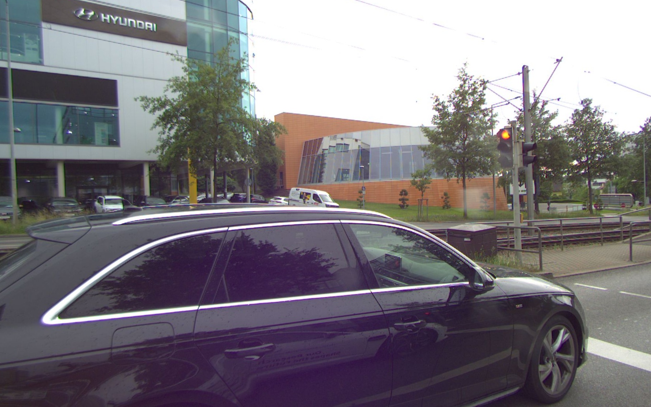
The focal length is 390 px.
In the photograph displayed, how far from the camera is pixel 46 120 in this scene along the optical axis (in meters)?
28.1

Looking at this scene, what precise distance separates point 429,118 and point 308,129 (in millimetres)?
29645

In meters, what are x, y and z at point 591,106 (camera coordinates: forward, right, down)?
(49.20, 33.56, -11.80)

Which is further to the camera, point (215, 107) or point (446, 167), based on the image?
point (446, 167)

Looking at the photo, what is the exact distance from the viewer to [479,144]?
110 ft

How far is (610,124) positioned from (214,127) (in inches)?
1888

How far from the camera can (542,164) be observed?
42.2 m

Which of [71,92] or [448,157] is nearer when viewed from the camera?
[71,92]

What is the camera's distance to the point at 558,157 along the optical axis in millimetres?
41391

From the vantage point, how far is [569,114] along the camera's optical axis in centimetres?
5048

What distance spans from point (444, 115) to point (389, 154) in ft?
103

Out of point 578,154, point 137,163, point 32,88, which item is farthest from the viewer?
point 578,154

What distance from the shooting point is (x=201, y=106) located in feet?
86.0

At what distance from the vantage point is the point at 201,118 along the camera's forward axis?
25.9 metres

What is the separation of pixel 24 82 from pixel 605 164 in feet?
187

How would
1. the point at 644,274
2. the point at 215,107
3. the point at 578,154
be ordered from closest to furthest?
the point at 644,274
the point at 215,107
the point at 578,154

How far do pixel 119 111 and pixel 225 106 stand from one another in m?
13.4

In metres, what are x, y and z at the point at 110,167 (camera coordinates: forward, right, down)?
(46.30, -26.09, -4.12)

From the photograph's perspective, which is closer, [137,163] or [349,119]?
[137,163]

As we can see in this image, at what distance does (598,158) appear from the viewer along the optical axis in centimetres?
4672

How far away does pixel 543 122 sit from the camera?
43.6 meters

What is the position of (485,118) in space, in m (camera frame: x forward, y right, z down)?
(36.47, 15.03, -7.72)

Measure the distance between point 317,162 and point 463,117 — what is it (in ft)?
95.1
